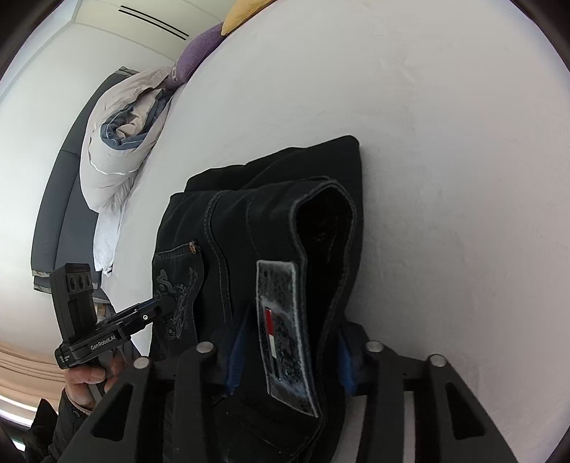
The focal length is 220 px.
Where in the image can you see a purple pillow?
[200, 51]

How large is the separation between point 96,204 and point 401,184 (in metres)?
1.292

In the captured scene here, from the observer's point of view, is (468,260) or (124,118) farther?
(124,118)

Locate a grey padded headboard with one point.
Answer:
(58, 199)

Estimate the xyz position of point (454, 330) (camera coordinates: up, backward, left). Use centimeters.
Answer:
(-4.5, -7.5, -8.1)

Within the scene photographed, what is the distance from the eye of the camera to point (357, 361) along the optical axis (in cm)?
6.7

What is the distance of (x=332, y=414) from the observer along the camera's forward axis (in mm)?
86

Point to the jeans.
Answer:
[250, 221]

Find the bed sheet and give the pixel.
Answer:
[449, 177]

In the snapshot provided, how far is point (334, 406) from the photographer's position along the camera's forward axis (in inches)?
3.41

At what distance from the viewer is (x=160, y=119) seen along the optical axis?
0.815 m

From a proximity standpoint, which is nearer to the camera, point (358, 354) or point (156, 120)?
point (358, 354)

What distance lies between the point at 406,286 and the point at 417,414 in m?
0.065

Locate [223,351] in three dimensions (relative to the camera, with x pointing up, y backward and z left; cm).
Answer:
(-4.5, -7.4, 2.4)

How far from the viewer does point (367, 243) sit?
0.393 ft

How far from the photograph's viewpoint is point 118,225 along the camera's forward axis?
102.6 centimetres

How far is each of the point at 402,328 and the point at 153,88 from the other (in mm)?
1437

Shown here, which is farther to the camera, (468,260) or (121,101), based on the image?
(121,101)

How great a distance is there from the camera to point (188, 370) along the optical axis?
0.058 m

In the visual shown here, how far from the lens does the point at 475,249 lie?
7.9 centimetres
